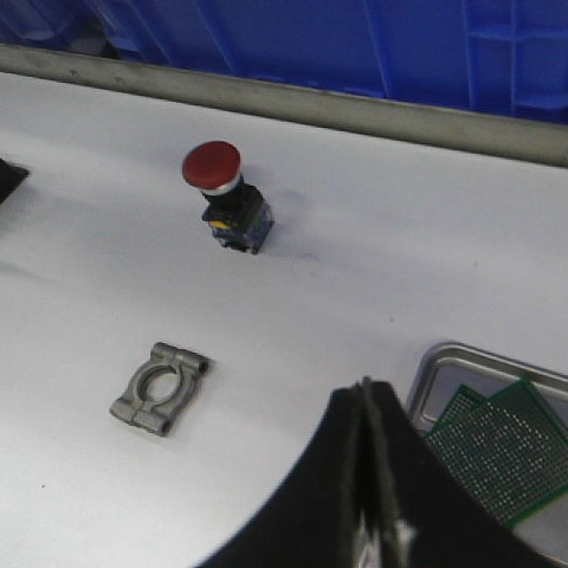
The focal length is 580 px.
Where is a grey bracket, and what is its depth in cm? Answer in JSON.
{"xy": [134, 408], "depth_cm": 35.3}
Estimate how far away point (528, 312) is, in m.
0.358
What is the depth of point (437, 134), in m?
0.439
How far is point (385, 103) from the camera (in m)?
0.433
